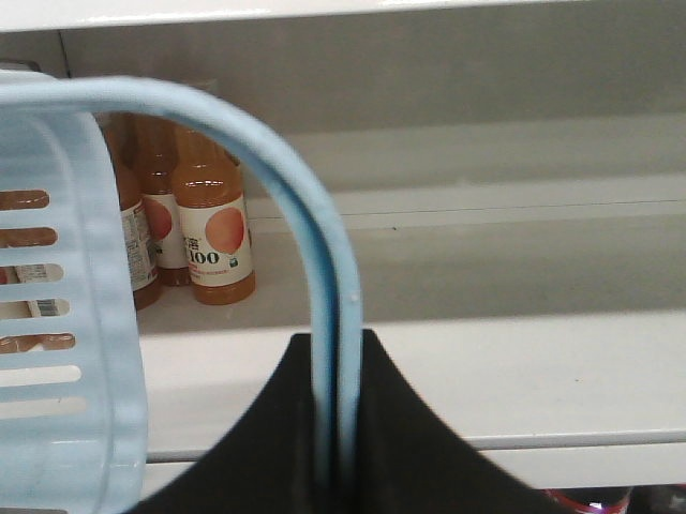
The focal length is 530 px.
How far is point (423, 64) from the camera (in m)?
0.582
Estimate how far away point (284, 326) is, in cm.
47.9
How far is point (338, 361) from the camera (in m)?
0.095
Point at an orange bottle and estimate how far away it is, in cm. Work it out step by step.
Position in the image: (206, 179)
Edges: (180, 217), (244, 209)
Apparent span = sqrt((244 - 180)^2 + (217 - 209)^2) = 64 px
Actual span: about 5.8 cm
Distance from the camera = focal length * actual span / apparent span = 530 * 5.8 / 64 = 48.0 cm
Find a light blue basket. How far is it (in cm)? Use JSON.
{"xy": [77, 463], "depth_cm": 25.7}
